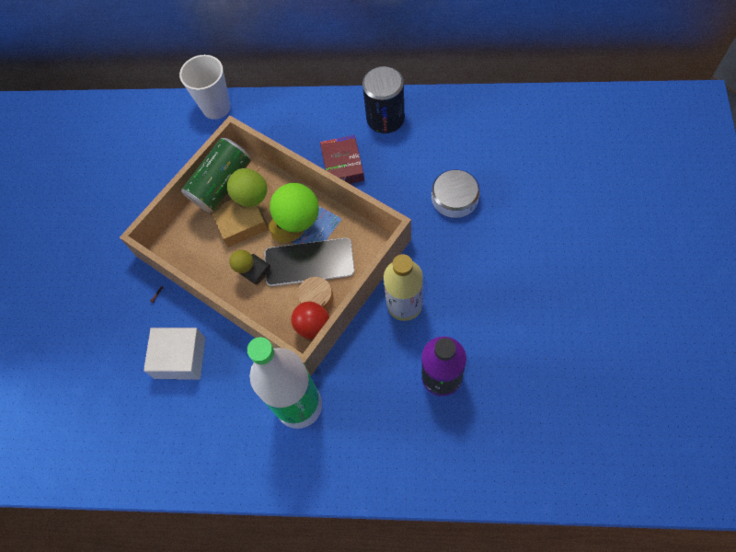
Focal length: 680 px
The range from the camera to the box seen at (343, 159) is 1257 millimetres.
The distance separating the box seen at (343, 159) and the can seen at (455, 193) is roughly 218 millimetres.
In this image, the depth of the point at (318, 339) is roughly 1071 millimetres.
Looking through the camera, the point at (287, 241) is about 1196 millimetres away.
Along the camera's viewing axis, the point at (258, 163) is 1297 millimetres out.
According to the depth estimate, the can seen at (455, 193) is 1205 millimetres from the camera.
